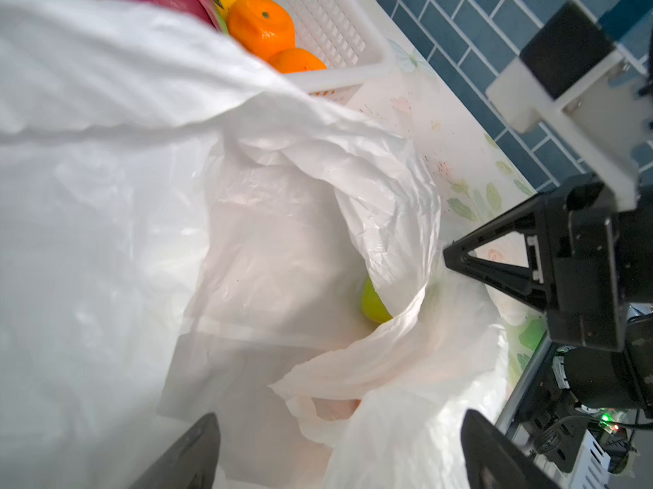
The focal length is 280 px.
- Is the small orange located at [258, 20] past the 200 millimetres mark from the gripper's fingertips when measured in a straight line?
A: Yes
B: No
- A
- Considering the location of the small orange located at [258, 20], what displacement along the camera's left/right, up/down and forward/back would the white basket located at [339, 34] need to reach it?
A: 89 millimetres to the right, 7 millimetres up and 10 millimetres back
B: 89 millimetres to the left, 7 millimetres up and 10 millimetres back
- B
